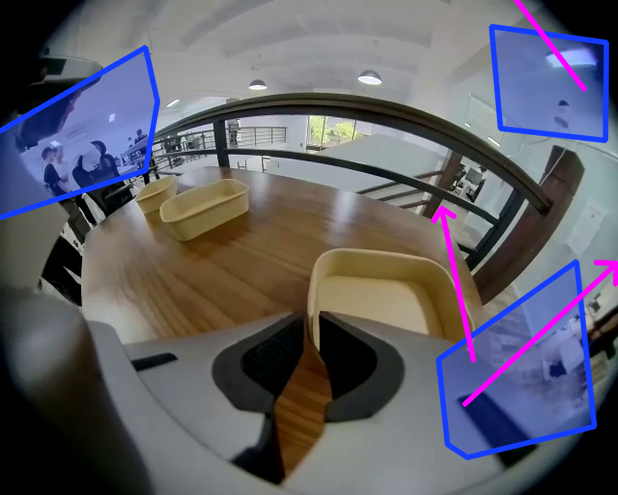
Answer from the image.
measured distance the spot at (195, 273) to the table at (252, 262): 80 mm
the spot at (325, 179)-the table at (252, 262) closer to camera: the table at (252, 262)
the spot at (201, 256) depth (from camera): 183 mm
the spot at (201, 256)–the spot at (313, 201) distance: 257 mm
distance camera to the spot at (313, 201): 340 mm
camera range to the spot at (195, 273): 162 mm
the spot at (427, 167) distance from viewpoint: 1454 mm
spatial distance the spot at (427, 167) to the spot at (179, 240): 2324 mm
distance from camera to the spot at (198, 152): 726 mm
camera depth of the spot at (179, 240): 199 mm
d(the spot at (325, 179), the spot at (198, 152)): 1697 mm
